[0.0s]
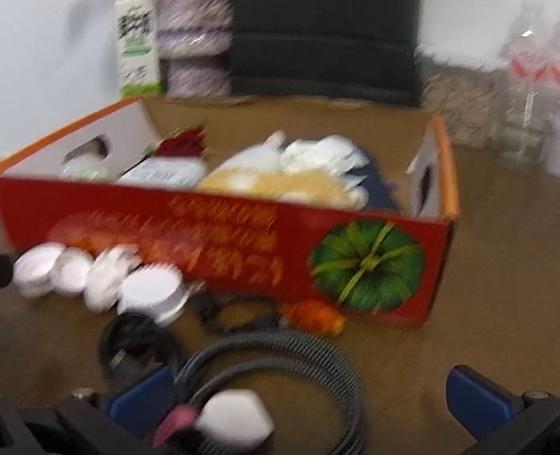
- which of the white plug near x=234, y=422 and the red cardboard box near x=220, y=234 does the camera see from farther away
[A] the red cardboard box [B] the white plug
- A
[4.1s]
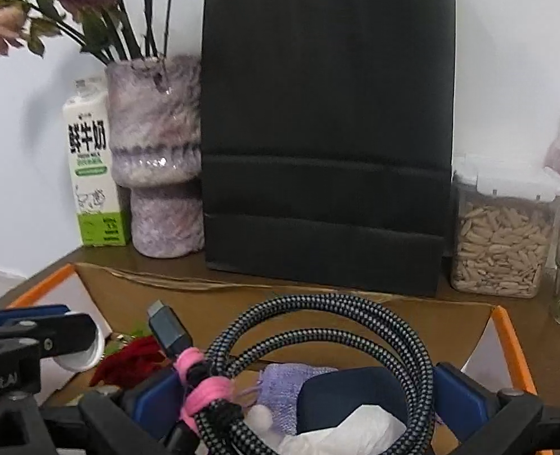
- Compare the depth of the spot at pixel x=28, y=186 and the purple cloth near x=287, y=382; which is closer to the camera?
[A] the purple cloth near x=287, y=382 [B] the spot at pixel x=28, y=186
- A
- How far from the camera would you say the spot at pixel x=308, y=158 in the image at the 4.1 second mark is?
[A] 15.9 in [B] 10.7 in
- A
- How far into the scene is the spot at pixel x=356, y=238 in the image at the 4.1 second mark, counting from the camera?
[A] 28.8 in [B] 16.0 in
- B
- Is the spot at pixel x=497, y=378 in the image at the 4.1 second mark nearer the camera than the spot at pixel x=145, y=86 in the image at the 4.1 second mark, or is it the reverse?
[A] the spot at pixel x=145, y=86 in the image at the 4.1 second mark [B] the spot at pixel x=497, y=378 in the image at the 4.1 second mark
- B
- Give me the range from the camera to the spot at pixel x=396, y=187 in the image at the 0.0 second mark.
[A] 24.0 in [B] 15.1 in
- B
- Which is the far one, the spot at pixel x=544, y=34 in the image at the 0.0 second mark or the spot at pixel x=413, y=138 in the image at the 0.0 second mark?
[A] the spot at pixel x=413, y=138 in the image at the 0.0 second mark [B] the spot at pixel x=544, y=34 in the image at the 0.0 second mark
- B
